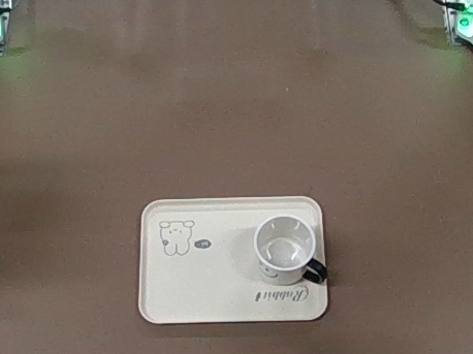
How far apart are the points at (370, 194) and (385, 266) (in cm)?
13.5
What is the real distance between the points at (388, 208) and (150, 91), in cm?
48.5
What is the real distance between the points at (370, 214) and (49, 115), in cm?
60.5
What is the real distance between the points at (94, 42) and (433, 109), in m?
0.65
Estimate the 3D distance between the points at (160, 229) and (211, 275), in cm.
11.9
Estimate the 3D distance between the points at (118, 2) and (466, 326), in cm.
89.1
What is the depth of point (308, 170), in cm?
119.1
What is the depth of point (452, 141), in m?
1.21
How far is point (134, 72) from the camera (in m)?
1.27
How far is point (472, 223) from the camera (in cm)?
115.9
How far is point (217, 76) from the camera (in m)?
1.25
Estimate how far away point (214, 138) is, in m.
1.22
